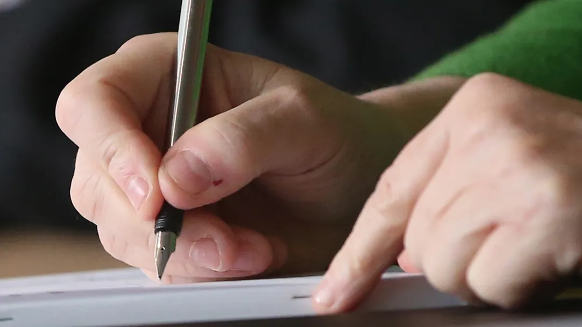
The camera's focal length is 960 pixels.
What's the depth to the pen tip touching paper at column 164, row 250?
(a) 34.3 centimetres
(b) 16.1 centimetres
(a) 34.3 centimetres
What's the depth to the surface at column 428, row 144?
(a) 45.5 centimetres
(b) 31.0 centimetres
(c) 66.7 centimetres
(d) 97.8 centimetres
(b) 31.0 centimetres
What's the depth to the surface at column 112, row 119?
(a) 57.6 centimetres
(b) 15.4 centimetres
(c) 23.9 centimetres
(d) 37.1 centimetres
(d) 37.1 centimetres
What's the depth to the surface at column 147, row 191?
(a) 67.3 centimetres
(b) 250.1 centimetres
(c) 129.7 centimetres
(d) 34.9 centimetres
(d) 34.9 centimetres
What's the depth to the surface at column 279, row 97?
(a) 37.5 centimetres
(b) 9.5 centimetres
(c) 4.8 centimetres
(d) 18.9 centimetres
(a) 37.5 centimetres
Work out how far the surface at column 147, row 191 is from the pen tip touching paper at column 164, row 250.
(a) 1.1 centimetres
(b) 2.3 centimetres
(b) 2.3 centimetres
